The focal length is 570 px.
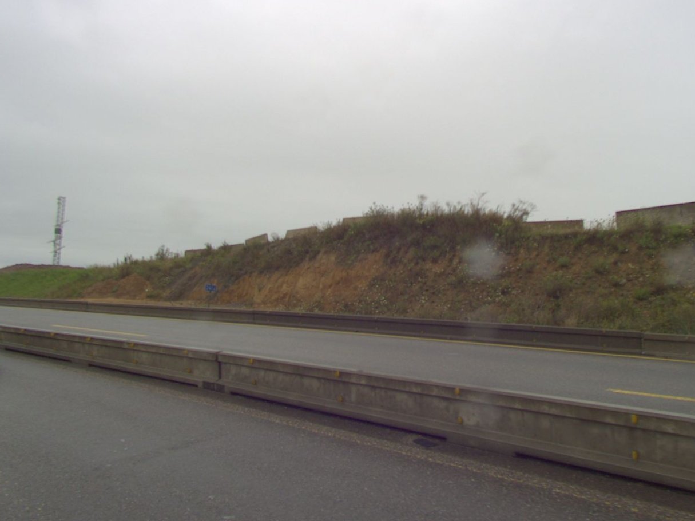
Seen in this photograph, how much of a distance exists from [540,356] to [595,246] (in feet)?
32.2

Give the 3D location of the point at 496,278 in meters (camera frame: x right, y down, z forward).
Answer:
(5.28, 0.60, 19.91)

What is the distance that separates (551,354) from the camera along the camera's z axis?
1098 cm

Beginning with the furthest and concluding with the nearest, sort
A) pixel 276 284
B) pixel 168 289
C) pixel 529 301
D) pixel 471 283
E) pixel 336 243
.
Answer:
pixel 168 289 → pixel 276 284 → pixel 336 243 → pixel 471 283 → pixel 529 301

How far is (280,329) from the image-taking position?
56.8ft

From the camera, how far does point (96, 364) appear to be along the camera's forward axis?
9.77 meters

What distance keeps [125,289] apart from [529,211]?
29.0m

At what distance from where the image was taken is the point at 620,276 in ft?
57.0

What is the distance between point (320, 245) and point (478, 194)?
28.2 ft

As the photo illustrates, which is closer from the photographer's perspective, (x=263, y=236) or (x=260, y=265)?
(x=260, y=265)

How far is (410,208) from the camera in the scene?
88.9ft

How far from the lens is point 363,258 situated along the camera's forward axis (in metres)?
24.8

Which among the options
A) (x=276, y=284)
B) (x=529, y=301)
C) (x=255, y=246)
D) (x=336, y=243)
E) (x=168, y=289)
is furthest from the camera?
(x=168, y=289)

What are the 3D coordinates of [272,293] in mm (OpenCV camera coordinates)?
(-3894, 1668, 29958)

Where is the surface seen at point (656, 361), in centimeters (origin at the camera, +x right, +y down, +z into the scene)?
(555, 176, 1000)

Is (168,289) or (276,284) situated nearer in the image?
(276,284)

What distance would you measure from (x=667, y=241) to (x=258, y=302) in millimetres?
19489

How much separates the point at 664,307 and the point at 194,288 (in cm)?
3030

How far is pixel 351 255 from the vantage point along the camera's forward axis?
25.9 m

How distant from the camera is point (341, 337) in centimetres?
1461

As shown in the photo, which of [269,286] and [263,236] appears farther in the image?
[263,236]

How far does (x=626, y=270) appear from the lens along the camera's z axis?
1750 cm

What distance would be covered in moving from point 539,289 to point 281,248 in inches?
715
